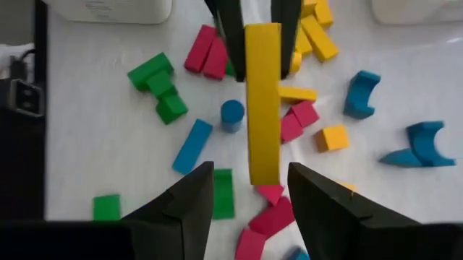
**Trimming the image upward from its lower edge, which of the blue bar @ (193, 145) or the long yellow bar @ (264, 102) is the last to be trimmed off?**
The long yellow bar.

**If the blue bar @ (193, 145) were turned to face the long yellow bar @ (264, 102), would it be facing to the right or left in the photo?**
Right.

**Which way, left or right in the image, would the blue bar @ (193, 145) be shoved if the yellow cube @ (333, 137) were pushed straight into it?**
Left.

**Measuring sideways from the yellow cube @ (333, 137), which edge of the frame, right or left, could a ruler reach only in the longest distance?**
Left.

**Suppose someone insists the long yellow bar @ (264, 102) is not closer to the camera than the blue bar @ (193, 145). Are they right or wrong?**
Wrong.

